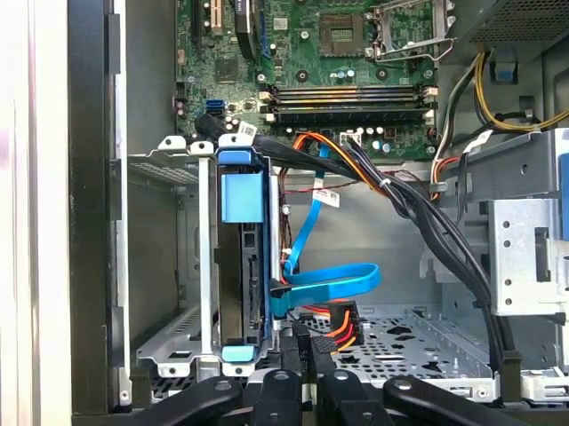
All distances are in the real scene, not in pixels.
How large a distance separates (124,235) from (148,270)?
0.085 m

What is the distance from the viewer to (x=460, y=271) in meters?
0.218

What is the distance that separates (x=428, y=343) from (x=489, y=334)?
0.231ft

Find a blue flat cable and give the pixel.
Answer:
(324, 282)

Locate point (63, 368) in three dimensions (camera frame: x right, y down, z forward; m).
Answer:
(-0.118, 0.081, 0.186)

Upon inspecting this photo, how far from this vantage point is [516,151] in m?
0.214

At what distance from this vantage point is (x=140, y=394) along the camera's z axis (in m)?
0.178

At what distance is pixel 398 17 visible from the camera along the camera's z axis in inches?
13.00

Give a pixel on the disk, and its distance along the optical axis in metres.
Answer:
(242,267), 0.194 metres

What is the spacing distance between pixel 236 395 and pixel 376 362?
0.489 feet

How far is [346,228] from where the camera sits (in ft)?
1.143

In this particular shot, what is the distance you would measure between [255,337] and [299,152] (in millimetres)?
139

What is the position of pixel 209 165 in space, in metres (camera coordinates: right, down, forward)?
(-0.041, -0.029, 0.196)

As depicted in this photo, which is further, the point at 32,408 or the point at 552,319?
the point at 32,408

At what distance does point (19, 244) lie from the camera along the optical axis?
0.353 meters

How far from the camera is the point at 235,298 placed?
0.636 feet

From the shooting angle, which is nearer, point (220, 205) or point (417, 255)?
point (220, 205)

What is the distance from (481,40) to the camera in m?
0.299

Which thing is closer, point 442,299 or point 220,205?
point 220,205
